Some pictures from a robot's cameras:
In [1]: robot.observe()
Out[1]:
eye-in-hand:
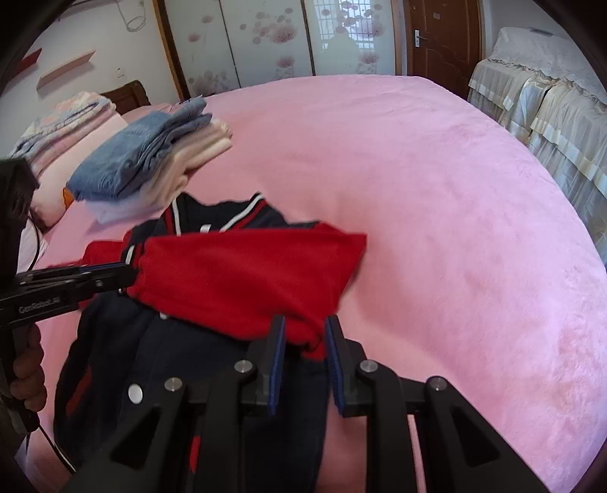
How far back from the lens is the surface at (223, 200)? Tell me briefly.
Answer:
29.4 cm from the camera.
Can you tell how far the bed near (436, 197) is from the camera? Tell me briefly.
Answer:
Maybe 23.3 cm.
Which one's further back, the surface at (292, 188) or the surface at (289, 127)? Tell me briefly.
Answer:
The surface at (289, 127) is more distant.
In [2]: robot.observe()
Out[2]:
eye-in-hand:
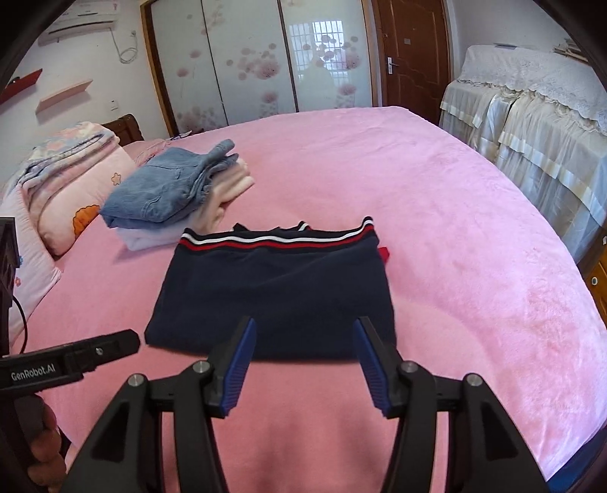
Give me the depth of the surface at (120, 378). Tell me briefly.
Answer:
Estimated at 21.1 cm.
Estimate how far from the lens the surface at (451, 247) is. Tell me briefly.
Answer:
Close to 29.3 cm.
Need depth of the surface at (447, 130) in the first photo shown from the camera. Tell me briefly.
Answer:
Around 36.0 cm.
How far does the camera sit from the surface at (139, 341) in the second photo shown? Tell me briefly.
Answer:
That's 13.2 cm.
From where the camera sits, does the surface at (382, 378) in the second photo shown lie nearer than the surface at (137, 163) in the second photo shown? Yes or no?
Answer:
yes
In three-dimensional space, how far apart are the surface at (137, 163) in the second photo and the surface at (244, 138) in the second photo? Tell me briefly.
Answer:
Somewhere around 76.9 cm.
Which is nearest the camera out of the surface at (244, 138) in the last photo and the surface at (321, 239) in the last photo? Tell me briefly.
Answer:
That would be the surface at (321, 239) in the last photo.
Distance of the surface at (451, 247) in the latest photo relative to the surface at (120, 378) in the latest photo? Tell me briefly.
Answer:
roughly 50.7 cm
